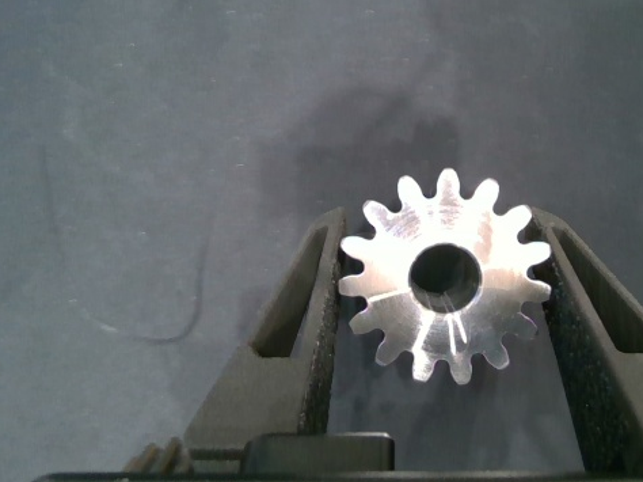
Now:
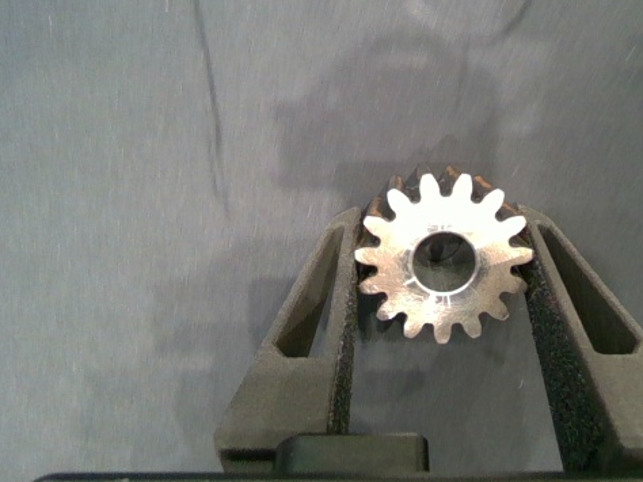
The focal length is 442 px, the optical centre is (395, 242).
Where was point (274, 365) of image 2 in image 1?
on the gripper
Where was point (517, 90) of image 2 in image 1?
[214, 361]
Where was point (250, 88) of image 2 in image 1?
[7, 414]
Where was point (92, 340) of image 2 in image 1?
out of view
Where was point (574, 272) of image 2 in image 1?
on the gripper
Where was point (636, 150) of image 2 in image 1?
hidden
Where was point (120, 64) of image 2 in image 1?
out of view
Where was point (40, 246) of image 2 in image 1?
out of view
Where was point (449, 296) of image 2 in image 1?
moved
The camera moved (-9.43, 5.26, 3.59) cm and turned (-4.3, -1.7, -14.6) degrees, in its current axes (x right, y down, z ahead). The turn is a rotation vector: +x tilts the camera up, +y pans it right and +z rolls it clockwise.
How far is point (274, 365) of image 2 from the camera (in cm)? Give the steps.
Match in image 1: it moves with the camera, so can't triangulate
Depth by eye: about 7.3 cm
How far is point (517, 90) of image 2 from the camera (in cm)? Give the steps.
Match in image 1: (214, 361)
Lens distortion: small
Without the rotation = (214, 361) rotated by (4.3, 1.7, 14.6) degrees = (212, 279)
Disparity in x = 212 - 517 = -305 px
Pixels from centre = 212 - 395 = -183 px
Depth = (focal length * move right - pixels from centre * move ahead) / disparity = (442 * (-9.43) - (-183) * 3.59) / (-305) = (-4168.06 - (-656.97)) / (-305) = -3511.09 / (-305) = 11.5 cm
